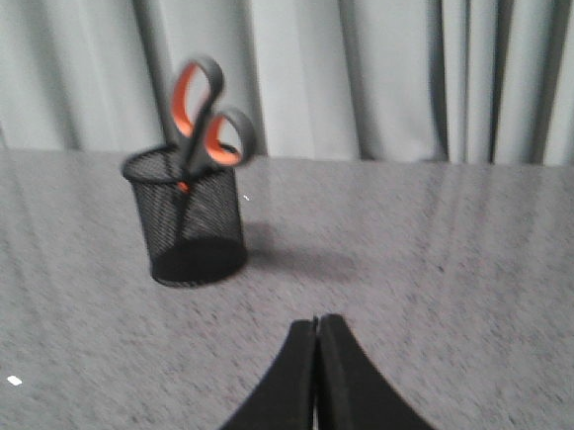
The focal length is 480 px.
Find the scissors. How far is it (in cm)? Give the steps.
Position in the image: (203, 150)
Endpoints: (195, 58), (222, 168)
Apparent size = √((222 − 195)² + (168 − 58)²) = 113 px
Physical size ≈ 7.1 cm
Distance = focal length × physical size ÷ apparent size = 480 × 7.1 ÷ 113 = 30.2 cm
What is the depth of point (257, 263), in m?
0.42
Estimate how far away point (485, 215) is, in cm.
47.5
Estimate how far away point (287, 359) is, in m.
0.09
